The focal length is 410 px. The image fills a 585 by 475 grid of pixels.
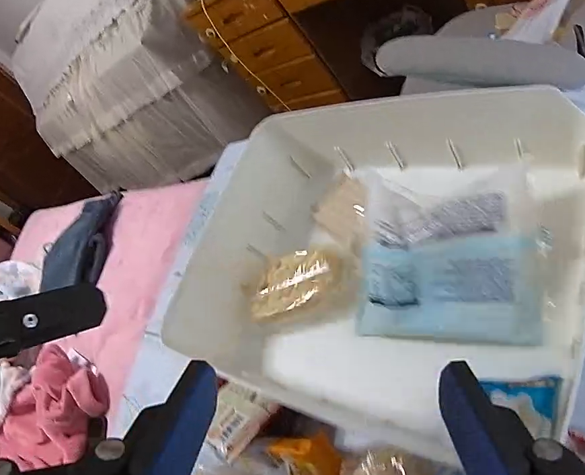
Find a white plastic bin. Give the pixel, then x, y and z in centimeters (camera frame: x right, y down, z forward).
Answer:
[219,321], at (-7.0, 7.9, 38.3)

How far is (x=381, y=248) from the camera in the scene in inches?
11.57

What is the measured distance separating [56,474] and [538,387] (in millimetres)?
254

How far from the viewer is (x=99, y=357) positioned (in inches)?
32.59

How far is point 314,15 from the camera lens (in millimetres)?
1166

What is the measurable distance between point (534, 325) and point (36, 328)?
28.2cm

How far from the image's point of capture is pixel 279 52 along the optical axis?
1.231 m

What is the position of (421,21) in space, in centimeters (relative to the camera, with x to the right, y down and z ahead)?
(44.6, -78.6, 128.0)

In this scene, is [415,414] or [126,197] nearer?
[415,414]

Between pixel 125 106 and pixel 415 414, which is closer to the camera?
pixel 415 414

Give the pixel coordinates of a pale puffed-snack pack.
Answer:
[293,284]

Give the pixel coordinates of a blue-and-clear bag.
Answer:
(451, 287)

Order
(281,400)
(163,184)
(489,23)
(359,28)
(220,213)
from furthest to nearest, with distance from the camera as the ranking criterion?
1. (163,184)
2. (359,28)
3. (489,23)
4. (220,213)
5. (281,400)

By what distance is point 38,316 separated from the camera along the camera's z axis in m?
0.128

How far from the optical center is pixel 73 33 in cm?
147.8

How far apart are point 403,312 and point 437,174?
146 millimetres

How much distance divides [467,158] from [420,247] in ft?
0.375

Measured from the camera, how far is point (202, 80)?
141.0 cm

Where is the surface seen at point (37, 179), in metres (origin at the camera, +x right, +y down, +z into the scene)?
(-2.085, -0.497, 2.879)

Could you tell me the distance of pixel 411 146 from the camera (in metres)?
0.355
